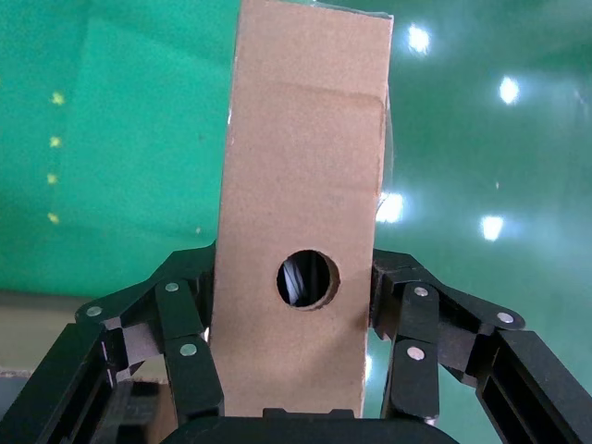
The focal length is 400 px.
The estimated depth of the point at column 440, row 188 from the camera is 0.812m.
From the lens, the point at column 121, row 43 is about 0.527m away.
The camera depth at the point at column 122, row 23 is 0.527m.
Measured from the camera, the point at column 400, row 103 sits behind the point at column 158, row 130 by 0.199m.
Between the point at column 158, row 130 and the point at column 122, row 23, the distance is 0.148m.
The distance between the camera and the point at column 75, row 50 comes out to 0.500m.
From where the picture was taken, the point at column 164, row 83 is about 0.559m away.
The segment joining the point at column 440, row 188 and the point at column 121, row 43 has a length of 0.615m.
